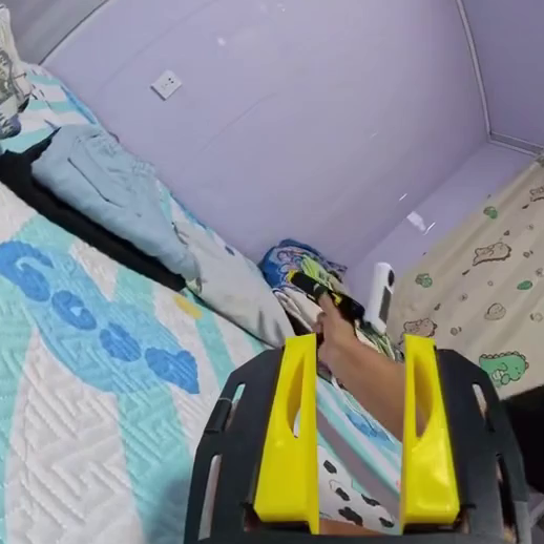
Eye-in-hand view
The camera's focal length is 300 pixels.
Is the separation between point (113,276) and the camera under 30 cm? Reply YES or NO. NO
From the camera, how far is point (346,466)? Use a full sentence. Point (346,466) lies at roughly 39.8 cm from the camera.
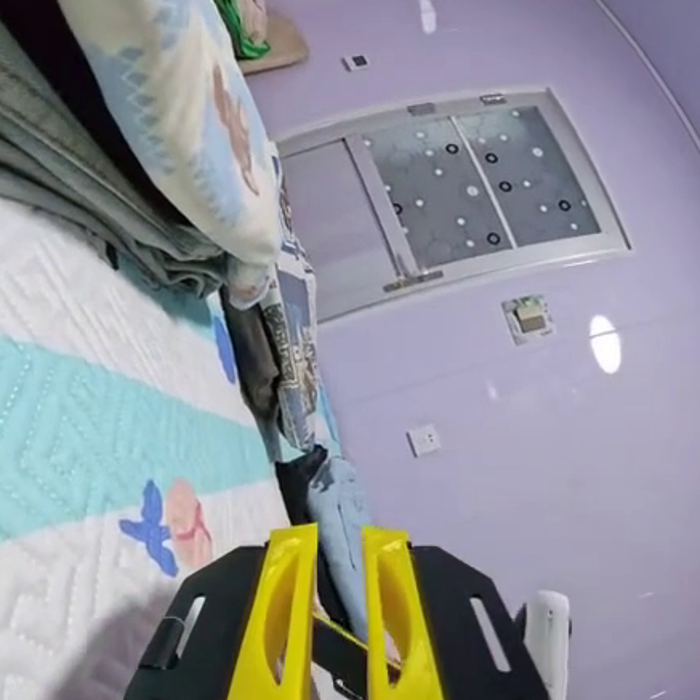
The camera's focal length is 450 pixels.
Is the separation between point (591,575) and the camera under 390 cm? Reply YES or NO. YES
From the camera, how far is point (479,241)? Use a full sentence. Point (479,241) lies at roughly 201.9 cm from the camera.
